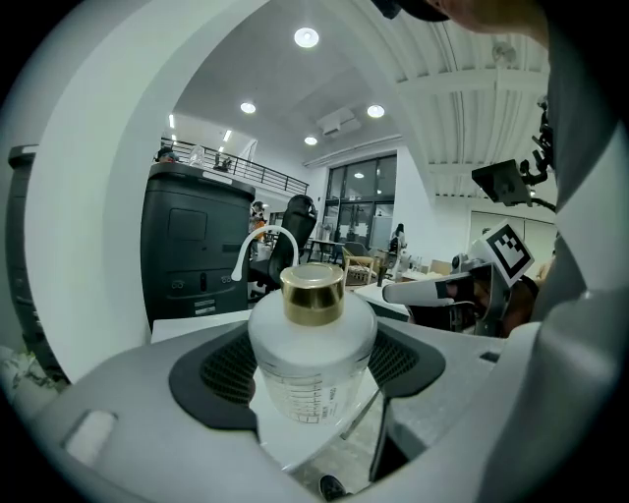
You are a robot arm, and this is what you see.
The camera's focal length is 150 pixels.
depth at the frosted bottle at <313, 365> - 0.05 m
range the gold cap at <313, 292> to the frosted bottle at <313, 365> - 0.03 m
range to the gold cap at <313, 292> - 0.05 m
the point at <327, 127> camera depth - 4.25 m
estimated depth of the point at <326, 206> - 6.56 m
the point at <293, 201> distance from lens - 1.12 m
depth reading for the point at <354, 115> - 3.73 m
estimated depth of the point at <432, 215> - 3.46 m
